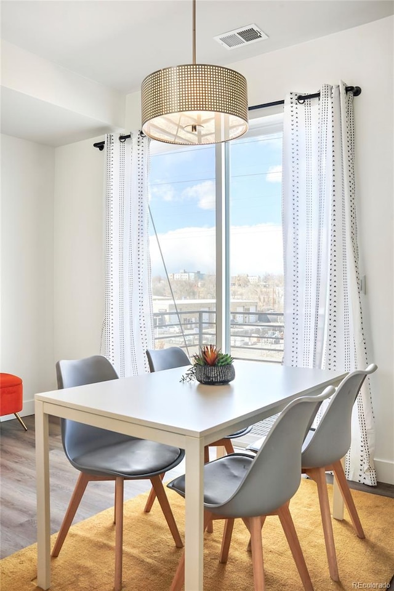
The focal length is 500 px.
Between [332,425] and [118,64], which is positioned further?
[118,64]

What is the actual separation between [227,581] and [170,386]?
0.81 m

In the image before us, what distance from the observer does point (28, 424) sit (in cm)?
429

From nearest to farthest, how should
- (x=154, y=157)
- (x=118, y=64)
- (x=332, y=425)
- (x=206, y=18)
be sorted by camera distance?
(x=332, y=425) < (x=206, y=18) < (x=118, y=64) < (x=154, y=157)

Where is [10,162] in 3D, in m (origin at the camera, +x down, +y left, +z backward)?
(-1.21, 1.70, -4.52)

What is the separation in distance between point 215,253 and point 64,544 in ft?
7.72

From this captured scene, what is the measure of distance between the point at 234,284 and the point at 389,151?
4.83 ft

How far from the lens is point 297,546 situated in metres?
1.76

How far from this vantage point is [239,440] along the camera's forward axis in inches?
144

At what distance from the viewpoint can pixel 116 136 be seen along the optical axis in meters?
4.19

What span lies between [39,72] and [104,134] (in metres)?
0.93

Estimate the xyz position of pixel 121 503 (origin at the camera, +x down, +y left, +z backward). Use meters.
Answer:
(0.83, 0.30, -1.98)

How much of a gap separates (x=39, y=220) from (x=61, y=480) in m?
2.68

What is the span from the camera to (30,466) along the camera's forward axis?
3.25m

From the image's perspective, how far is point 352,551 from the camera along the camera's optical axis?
219cm

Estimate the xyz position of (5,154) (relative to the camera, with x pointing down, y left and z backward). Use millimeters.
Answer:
(-1274, 1729, -4473)

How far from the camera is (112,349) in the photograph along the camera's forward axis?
4148 mm

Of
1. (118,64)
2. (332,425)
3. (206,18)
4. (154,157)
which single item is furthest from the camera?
(154,157)

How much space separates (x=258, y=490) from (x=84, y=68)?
3.42m

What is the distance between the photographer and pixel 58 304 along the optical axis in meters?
4.89

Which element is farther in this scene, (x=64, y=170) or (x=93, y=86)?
(x=64, y=170)

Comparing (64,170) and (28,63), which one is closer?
(28,63)

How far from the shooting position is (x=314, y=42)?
3.31 metres
